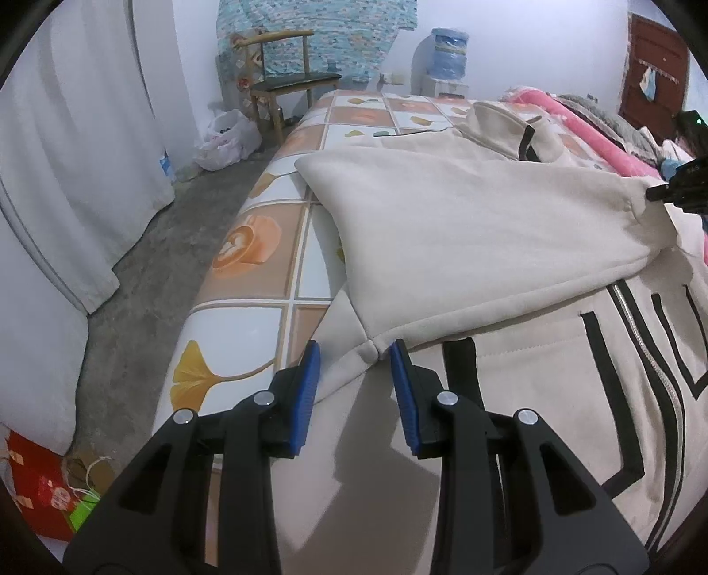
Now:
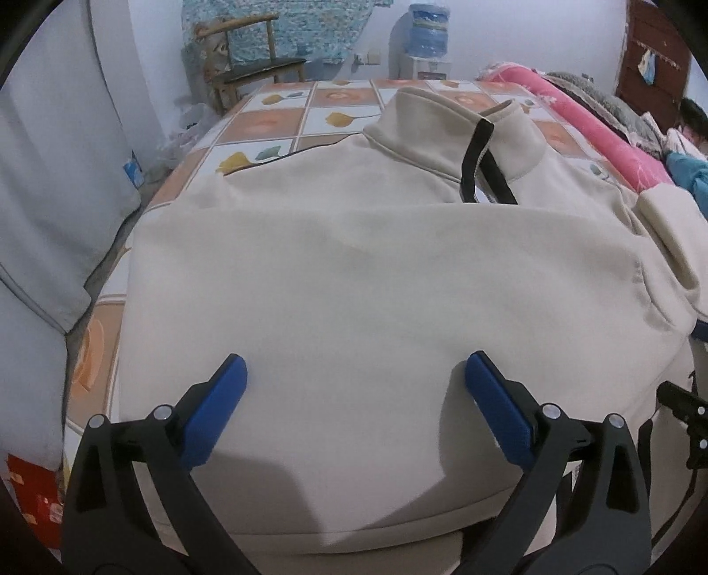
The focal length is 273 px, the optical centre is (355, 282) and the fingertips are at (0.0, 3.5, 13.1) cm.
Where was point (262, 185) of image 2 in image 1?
[400, 147]
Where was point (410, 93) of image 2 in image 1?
[484, 106]
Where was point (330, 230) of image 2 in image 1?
[458, 165]
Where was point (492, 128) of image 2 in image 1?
[533, 131]
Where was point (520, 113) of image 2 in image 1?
[547, 124]
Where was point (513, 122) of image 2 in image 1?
[544, 129]
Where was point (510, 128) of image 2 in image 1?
[542, 133]
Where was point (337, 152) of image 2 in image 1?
[443, 136]
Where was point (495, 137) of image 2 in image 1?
[535, 138]
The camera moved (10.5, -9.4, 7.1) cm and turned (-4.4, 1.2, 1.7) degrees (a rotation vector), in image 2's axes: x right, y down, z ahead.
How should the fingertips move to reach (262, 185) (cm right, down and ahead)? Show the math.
In image 1: (400, 147)
Lens distortion: too large to triangulate
Estimated depth ≈ 18.0 cm
Right of the camera ≈ -6.7 cm
Down from the camera ≈ -6.9 cm
Offset = (right, down, depth) − fingertips = (-6.7, -6.9, 18.0) − (0.0, 3.5, 13.1) = (-6.7, -10.4, 4.9) cm
Would the fingertips close on that exact spot? no
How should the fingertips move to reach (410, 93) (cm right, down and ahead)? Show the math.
In image 1: (484, 106)
Lens distortion: too large to triangulate
Estimated depth ≈ 17.4 cm
Right of the camera ≈ 4.3 cm
Down from the camera ≈ -14.8 cm
Offset = (right, down, depth) − fingertips = (4.3, -14.8, 17.4) − (0.0, 3.5, 13.1) = (4.3, -18.3, 4.3) cm
Would the fingertips close on that exact spot? no
